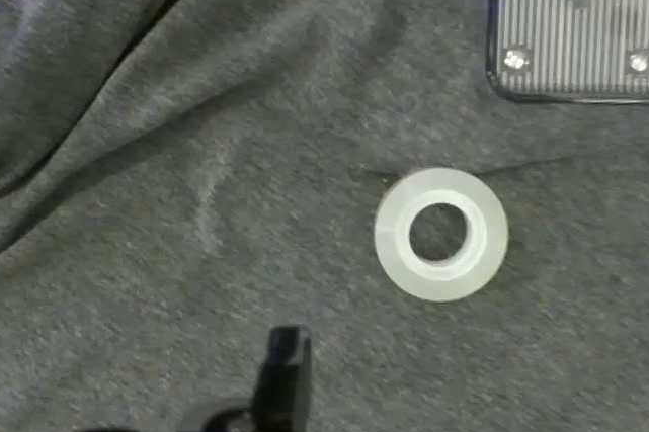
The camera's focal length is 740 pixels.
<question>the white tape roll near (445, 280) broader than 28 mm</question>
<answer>yes</answer>
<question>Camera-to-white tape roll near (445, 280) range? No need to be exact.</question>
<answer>315 mm</answer>
